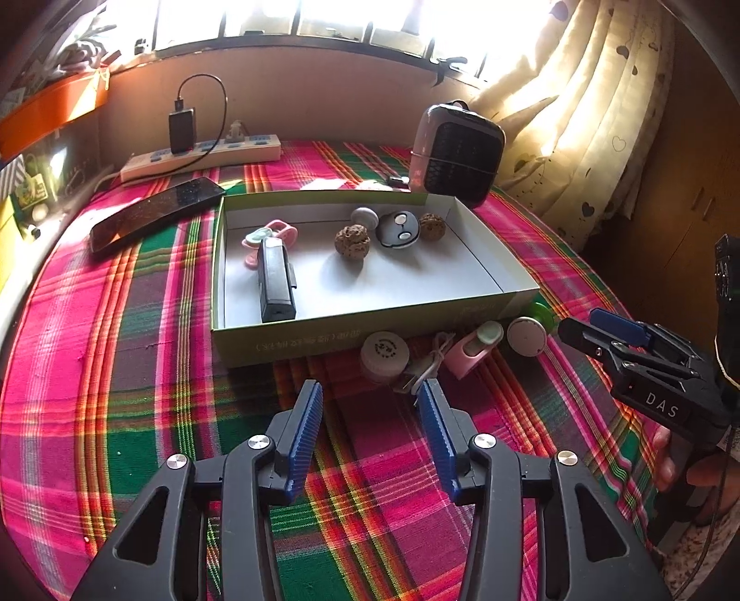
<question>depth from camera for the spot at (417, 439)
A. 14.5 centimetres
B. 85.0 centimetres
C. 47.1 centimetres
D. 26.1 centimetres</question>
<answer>A</answer>
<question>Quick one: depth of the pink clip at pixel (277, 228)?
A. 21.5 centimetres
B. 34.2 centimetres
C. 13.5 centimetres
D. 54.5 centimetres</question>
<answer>A</answer>
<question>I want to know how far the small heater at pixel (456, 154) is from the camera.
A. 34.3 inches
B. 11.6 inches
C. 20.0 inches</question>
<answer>B</answer>
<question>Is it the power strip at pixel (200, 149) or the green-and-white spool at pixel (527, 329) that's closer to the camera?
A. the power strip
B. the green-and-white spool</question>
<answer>B</answer>
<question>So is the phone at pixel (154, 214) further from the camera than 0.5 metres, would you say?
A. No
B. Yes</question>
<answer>A</answer>
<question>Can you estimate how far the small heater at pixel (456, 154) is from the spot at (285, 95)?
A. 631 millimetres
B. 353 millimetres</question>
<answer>B</answer>
